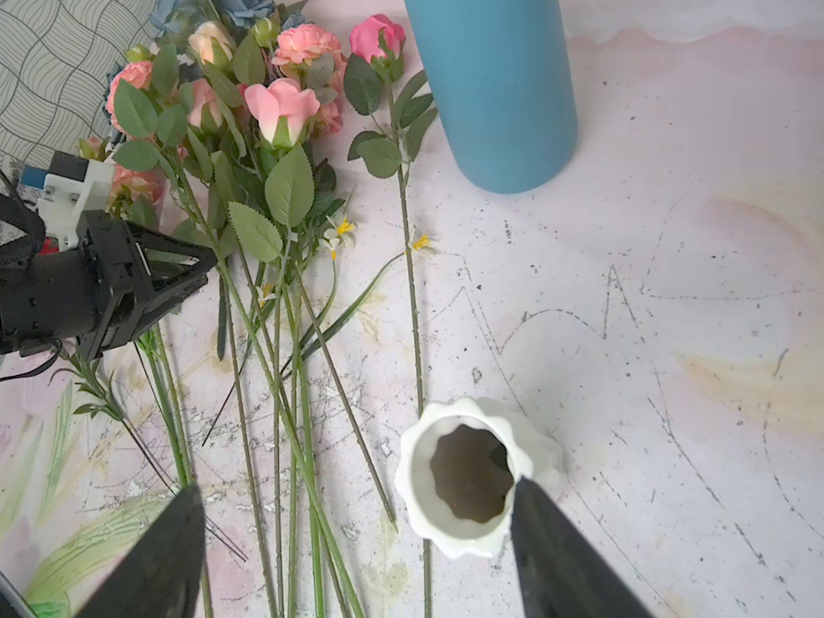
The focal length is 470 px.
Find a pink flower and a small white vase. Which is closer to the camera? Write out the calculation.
Pink flower: pixel (275, 102), depth ~ 40.8 cm
Small white vase: pixel (478, 414), depth ~ 18.2 cm
Depths: 18.2 < 40.8
Closer: small white vase
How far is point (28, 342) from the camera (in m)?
0.296
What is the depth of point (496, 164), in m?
0.351
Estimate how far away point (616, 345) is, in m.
0.326
